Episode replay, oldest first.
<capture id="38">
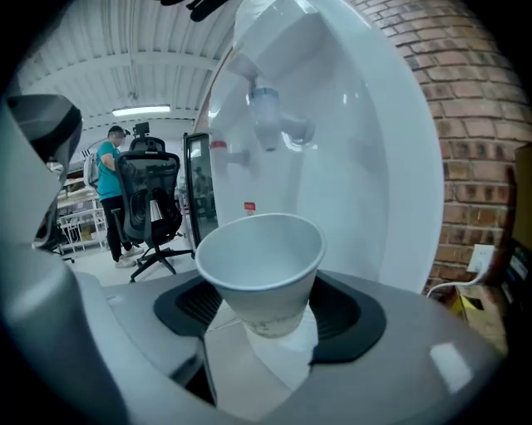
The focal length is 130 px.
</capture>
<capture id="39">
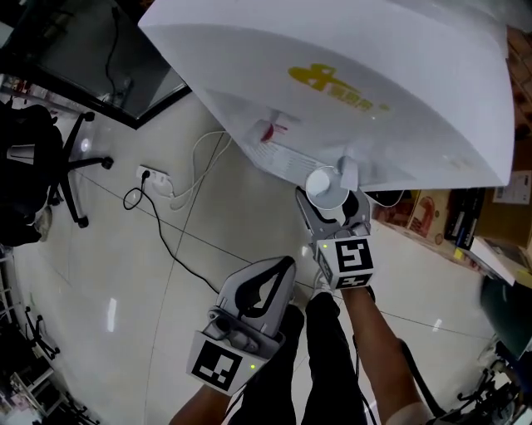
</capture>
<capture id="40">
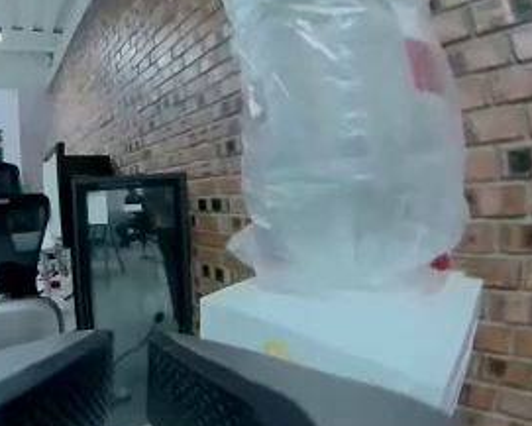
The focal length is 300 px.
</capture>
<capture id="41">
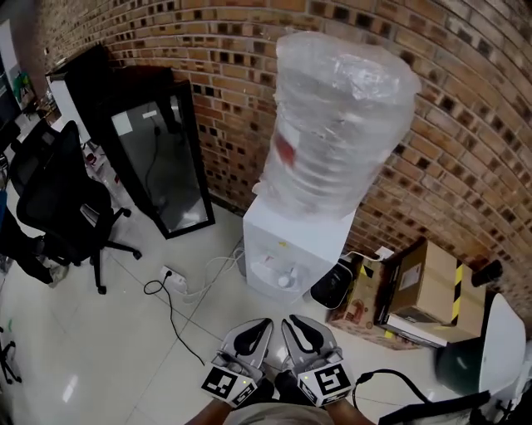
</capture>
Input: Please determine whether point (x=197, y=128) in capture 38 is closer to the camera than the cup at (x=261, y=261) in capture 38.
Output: no
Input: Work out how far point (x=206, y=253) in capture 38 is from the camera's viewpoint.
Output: Close to 6.9 centimetres.
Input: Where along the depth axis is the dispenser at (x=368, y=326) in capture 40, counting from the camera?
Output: The dispenser at (x=368, y=326) in capture 40 sits about 28.2 centimetres away.
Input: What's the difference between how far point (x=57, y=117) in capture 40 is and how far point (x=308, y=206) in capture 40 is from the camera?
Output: Roughly 201.4 centimetres.
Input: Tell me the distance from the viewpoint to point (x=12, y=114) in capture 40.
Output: I'd say 246.9 centimetres.
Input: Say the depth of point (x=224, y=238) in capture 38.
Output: 8.2 centimetres from the camera.
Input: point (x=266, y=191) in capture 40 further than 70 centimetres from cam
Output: no
